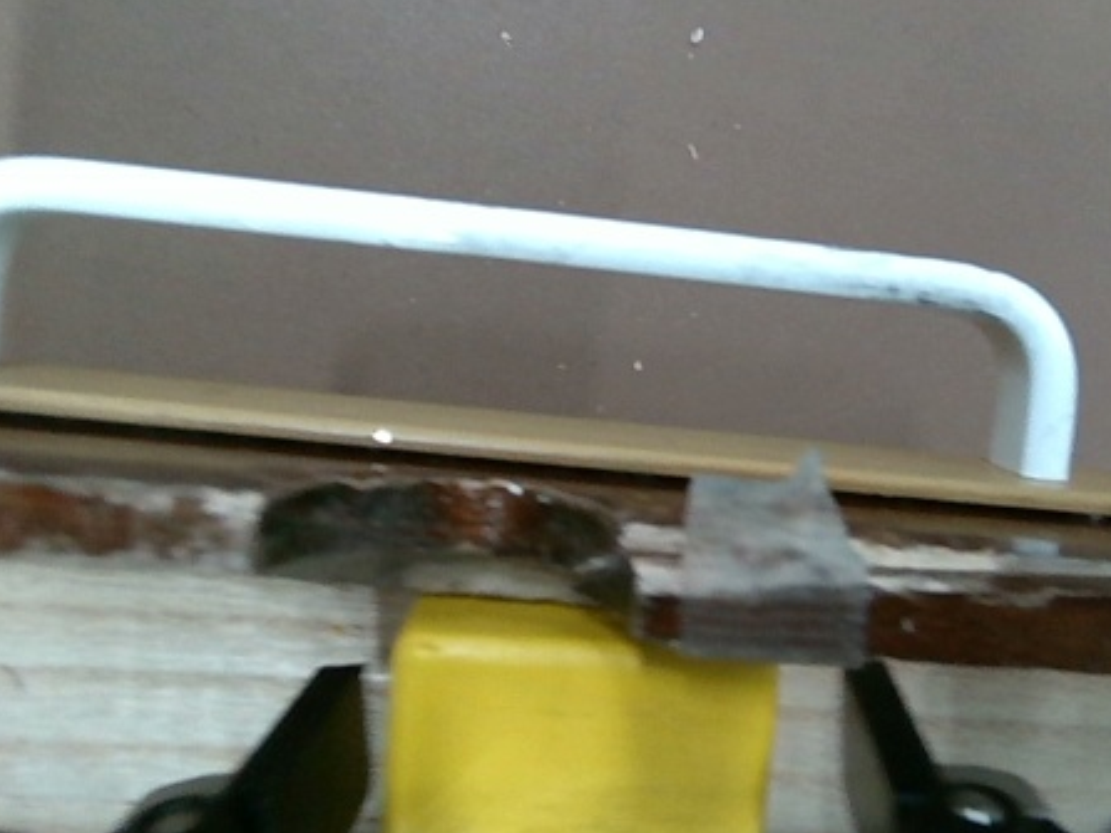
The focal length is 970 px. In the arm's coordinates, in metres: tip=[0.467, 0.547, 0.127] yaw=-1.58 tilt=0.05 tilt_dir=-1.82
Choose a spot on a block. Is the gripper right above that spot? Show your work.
Block: at (575, 762)
Going straight down, the gripper lands at: (603, 692)
Gap right in the picture ≈ -0.004 m
Gap up in the picture ≈ 0.012 m (as if seen from straight overhead; perspective puts the point's pixel below the landing spot)
Picture right, in the arm's axes = (cos(yaw), sin(yaw)) = (cos(-1.58), sin(-1.58)) = (-0.009, -1.000)
Picture up, in the arm's axes = (-sin(yaw), cos(yaw)) = (1.000, -0.009)
Move = gap right × picture right + gap up × picture up = -0.004 × (-0.009, -1.000) + 0.012 × (1.000, -0.009) = (0.012, 0.004) m
Goal = tip + move = (0.467, 0.547) + (0.012, 0.004) = (0.479, 0.551) m
Distance to move = √(0.012² + 0.004²) = 0.013 m
Lined up (within 0.02 m)? 0.013 < 0.02, so yes
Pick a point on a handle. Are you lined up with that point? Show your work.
Handle: at (488, 239)
Going straight down, the gripper lands at: (603, 692)
Gap right in the picture ≈ -0.015 m
Gap up in the picture ≈ 0.078 m
Picture right, in the arm's axes = (cos(yaw), sin(yaw)) = (cos(-1.58), sin(-1.58)) = (-0.009, -1.000)
Picture up, in the arm's axes = (-sin(yaw), cos(yaw)) = (1.000, -0.009)
Move = gap right × picture right + gap up × picture up = -0.015 × (-0.009, -1.000) + 0.078 × (1.000, -0.009) = (0.078, 0.014) m
Goal = tip + move = (0.467, 0.547) + (0.078, 0.014) = (0.545, 0.561) m
Distance to move = √(0.078² + 0.014²) = 0.079 m
Lined up (within 0.02 m)? 0.079 ≥ 0.02, so no
